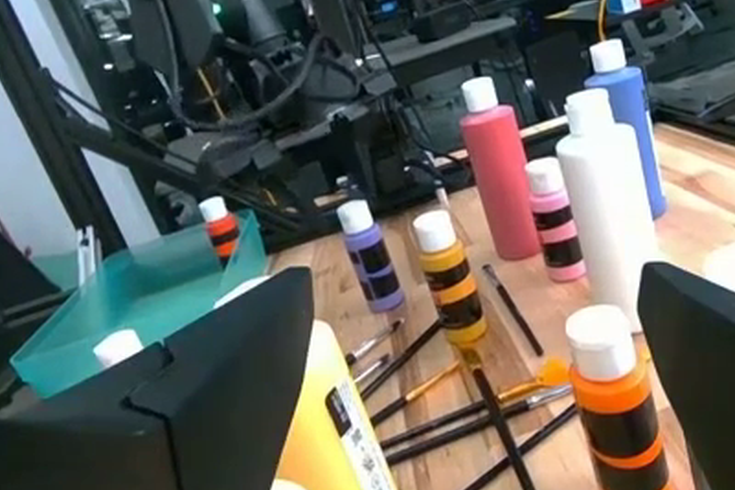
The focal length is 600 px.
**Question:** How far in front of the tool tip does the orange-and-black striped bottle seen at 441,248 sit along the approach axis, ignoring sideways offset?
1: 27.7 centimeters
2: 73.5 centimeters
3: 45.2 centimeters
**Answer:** 1

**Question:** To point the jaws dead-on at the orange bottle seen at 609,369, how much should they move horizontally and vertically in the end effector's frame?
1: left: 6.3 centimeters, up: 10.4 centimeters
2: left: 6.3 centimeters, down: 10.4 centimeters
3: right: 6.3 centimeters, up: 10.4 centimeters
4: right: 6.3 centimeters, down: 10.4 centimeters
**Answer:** 4

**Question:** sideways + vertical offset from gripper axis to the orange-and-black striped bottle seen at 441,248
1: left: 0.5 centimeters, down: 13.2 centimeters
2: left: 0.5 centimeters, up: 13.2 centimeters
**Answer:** 1

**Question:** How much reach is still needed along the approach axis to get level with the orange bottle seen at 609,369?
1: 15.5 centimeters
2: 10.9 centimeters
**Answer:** 2

